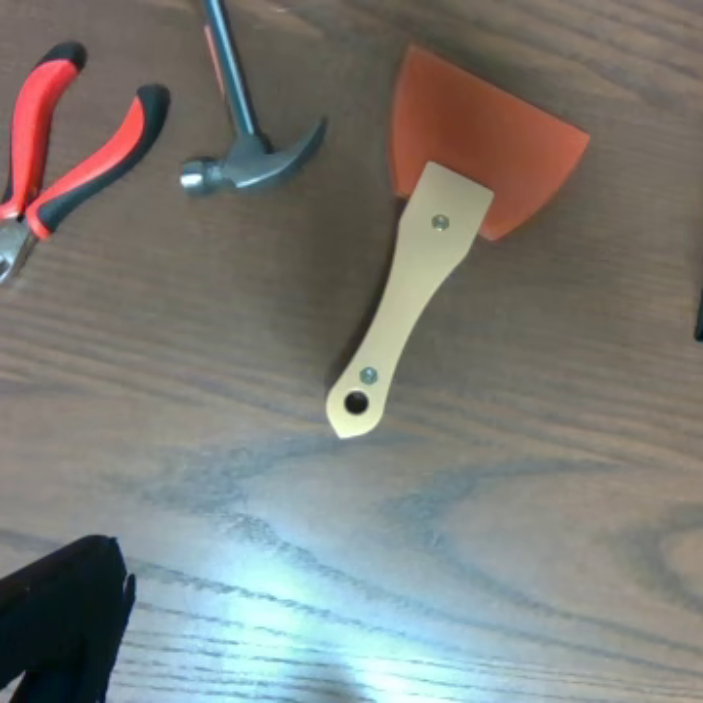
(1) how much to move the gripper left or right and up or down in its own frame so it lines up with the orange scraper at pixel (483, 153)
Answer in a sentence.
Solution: To center the orange scraper at pixel (483, 153) on the tool axis, the gripper moves 2.1 cm right and 2.5 cm up.
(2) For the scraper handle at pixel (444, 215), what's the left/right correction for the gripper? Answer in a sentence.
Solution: The sideways correction needed to align the end effector with the scraper handle is 0.3 cm right.
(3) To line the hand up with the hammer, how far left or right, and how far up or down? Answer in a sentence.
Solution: Aligning the claw with the hammer in the gripper's frame takes 8.2 cm left and 2.3 cm up.
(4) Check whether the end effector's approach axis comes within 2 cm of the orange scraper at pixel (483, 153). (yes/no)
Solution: No
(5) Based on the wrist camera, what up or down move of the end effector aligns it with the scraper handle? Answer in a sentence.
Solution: The up/down move of the end effector in its own frame that lines it up with the scraper handle is 0.2 cm up.
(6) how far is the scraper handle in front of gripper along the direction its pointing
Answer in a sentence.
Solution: The gripper's remaining advance to be level with the scraper handle is 21.1 cm.
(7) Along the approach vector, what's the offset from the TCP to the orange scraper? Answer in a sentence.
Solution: The fingertips would draw even with the orange scraper after a forward move of 23.6 cm.
